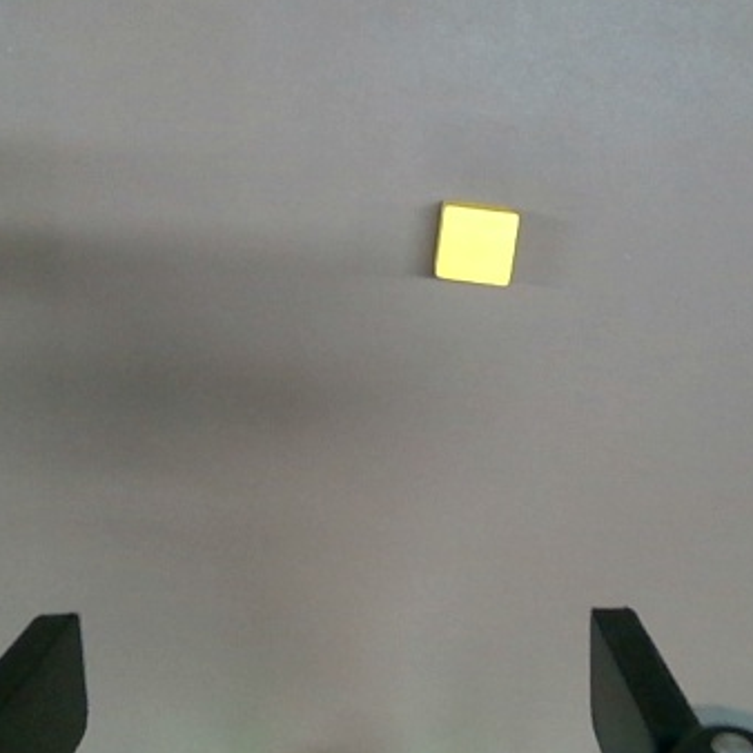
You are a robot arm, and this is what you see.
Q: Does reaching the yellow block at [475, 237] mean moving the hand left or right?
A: right
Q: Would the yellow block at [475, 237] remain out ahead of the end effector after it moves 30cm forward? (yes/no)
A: yes
